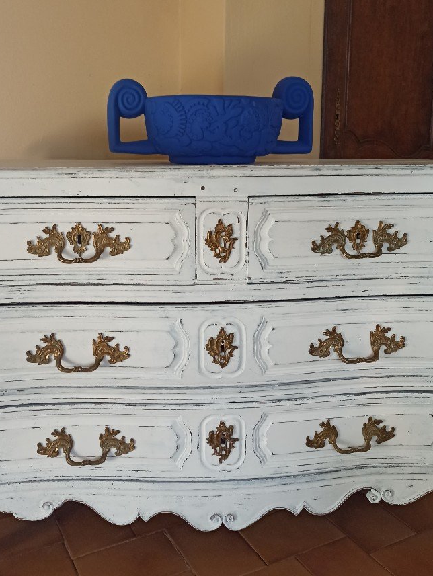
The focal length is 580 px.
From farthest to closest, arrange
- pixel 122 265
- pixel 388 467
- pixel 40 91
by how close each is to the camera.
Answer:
pixel 40 91 → pixel 388 467 → pixel 122 265

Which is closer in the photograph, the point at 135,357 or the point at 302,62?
the point at 135,357

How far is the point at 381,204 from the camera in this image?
1270 millimetres

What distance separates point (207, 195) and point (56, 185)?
1.00ft

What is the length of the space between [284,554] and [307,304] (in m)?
0.63

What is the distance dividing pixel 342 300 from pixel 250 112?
467 mm

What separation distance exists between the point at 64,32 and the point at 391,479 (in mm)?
1556

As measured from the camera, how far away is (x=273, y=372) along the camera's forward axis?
1.32m

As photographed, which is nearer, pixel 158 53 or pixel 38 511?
pixel 38 511

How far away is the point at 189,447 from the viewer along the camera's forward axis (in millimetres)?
1328

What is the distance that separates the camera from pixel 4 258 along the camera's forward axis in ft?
3.95

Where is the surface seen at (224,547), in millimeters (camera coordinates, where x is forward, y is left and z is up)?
(1482, -19, -636)

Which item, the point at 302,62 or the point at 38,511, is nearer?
the point at 38,511

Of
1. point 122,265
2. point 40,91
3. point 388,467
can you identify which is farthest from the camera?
point 40,91

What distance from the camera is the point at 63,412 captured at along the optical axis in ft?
4.30

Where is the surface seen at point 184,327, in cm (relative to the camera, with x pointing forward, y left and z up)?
(126, 7, -8)

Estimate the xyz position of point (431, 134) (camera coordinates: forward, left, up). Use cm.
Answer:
(203, -76, 54)

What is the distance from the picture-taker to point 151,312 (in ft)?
4.09

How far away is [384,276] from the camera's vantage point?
51.6 inches

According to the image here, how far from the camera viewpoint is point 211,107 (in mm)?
1250

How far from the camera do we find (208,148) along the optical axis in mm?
1300

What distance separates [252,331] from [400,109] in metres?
1.12

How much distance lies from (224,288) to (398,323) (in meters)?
0.42
